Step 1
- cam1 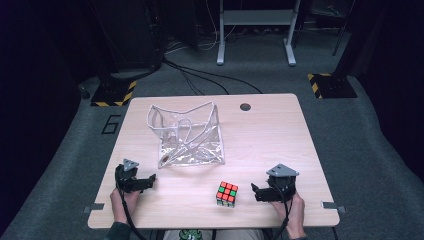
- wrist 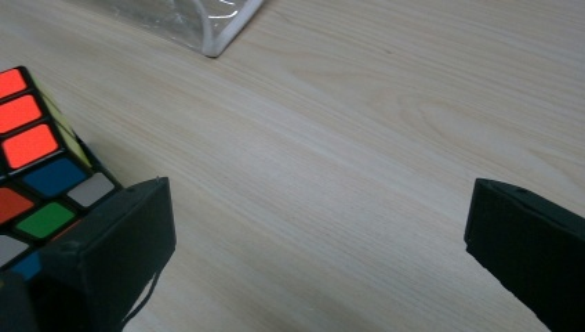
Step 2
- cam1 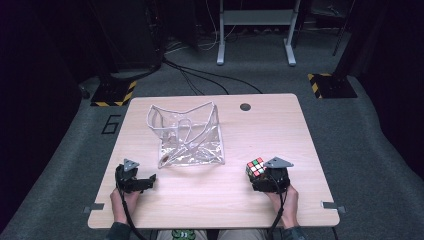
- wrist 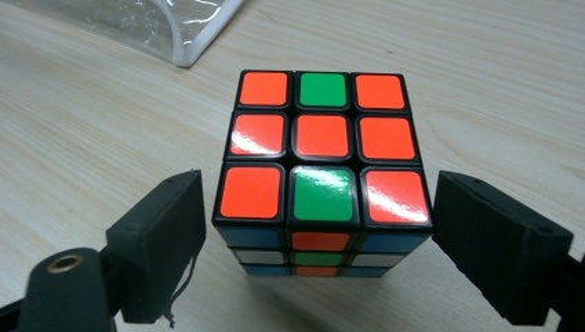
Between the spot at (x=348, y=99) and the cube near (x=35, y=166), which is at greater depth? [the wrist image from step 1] The spot at (x=348, y=99)
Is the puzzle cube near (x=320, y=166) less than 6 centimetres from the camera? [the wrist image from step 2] Nope
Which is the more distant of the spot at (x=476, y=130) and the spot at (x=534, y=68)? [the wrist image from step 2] The spot at (x=534, y=68)
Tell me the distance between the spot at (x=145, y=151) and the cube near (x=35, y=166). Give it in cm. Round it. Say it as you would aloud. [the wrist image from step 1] Seven centimetres
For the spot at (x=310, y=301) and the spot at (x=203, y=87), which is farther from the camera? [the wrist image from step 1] The spot at (x=203, y=87)
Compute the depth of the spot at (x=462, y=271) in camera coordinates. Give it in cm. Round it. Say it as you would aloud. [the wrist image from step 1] Fourteen centimetres
